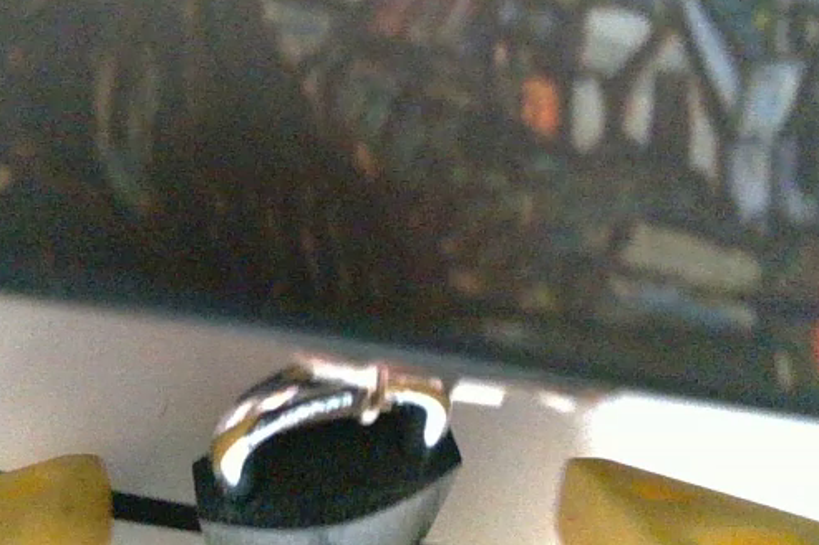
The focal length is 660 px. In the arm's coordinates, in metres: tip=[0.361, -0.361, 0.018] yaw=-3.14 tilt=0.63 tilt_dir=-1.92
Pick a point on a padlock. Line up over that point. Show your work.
Padlock: at (319, 529)
Going straight down, the gripper lands at: (333, 489)
Gap right in the picture ≈ -0.005 m
Gap up in the picture ≈ -0.002 m
Picture right, in the arm's axes = (cos(yaw), sin(yaw)) = (cos(-3.14), sin(-3.14)) = (-1.000, -0.002)
Picture up, in the arm's axes = (-sin(yaw), cos(yaw)) = (0.002, -1.000)
Move = gap right × picture right + gap up × picture up = -0.005 × (-1.000, -0.002) + (-0.002) × (0.002, -1.000) = (0.005, 0.002) m
New position = tip + move = (0.361, -0.361) + (0.005, 0.002) = (0.366, -0.359) m
Distance to move = √(0.005² + 0.002²) = 0.005 m
Lined up before the move (within 0.02 m)? 0.005 < 0.02, so yes
